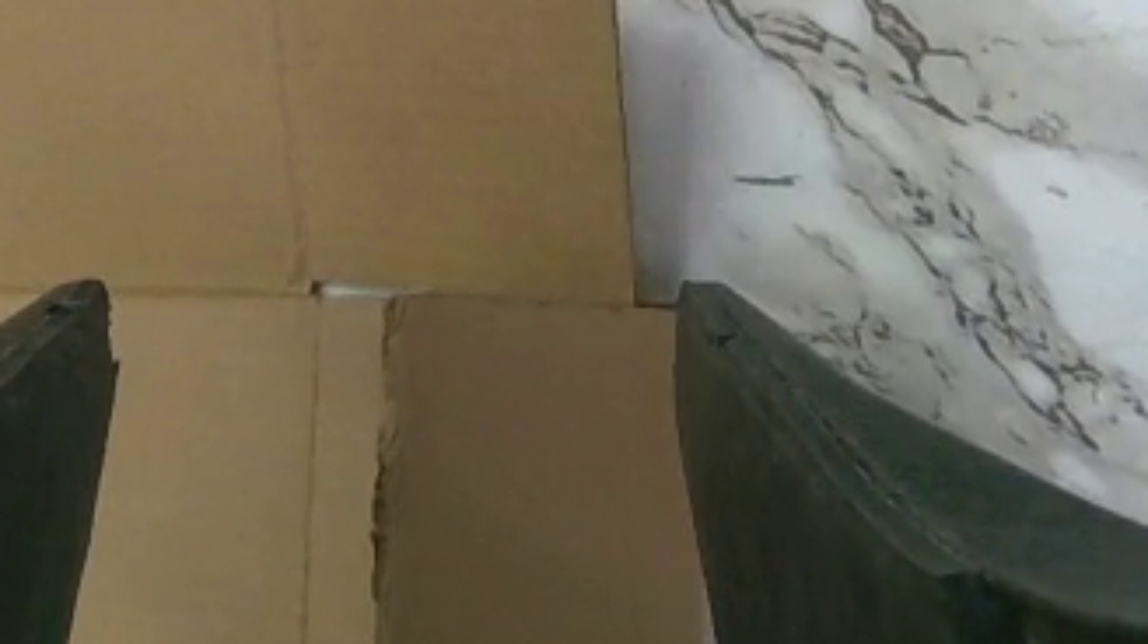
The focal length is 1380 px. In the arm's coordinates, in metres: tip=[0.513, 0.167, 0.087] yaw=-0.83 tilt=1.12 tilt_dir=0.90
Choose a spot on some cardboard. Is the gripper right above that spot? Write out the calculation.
Cardboard: at (495, 442)
Where the gripper would land: (536, 351)
Offset right in the picture ≈ -0.006 m
Offset up in the picture ≈ -0.013 m
Picture right, in the arm's axes = (cos(yaw), sin(yaw)) = (cos(-0.83), sin(-0.83)) = (0.675, -0.738)
Picture up, in the arm's axes = (-sin(yaw), cos(yaw)) = (0.738, 0.675)
Move = offset right * picture right + offset up * picture up = -0.006 * (0.675, -0.738) + (-0.013) * (0.738, 0.675) = (-0.014, -0.004) m
Goal = tip + move = (0.513, 0.167) + (-0.014, -0.004) = (0.499, 0.163) m
Distance to move = sqrt((-0.014)^2 + (-0.004)^2) = 0.015 m
Lined up (within 0.02 m)? 0.015 < 0.02, so yes
